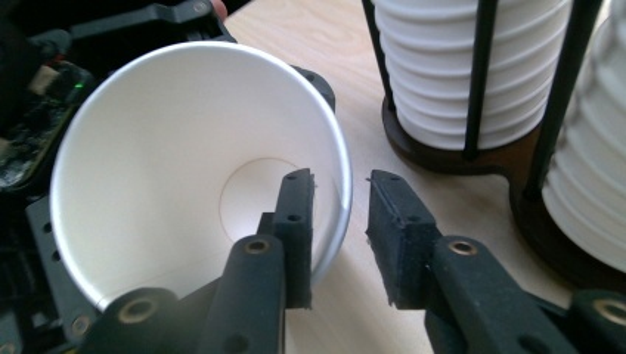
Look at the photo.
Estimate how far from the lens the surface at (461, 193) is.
18.6 cm
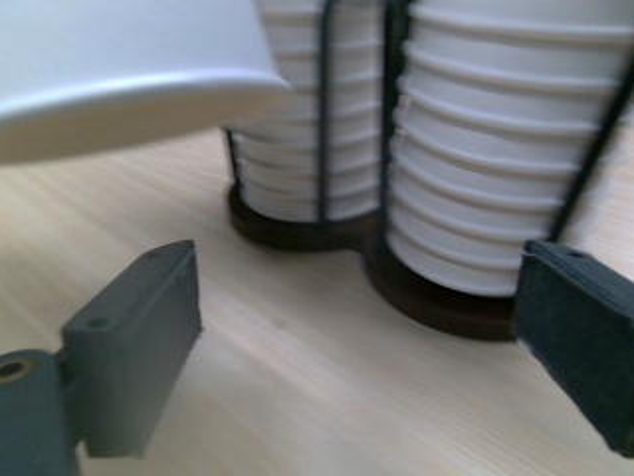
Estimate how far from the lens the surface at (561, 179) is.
14.6 cm
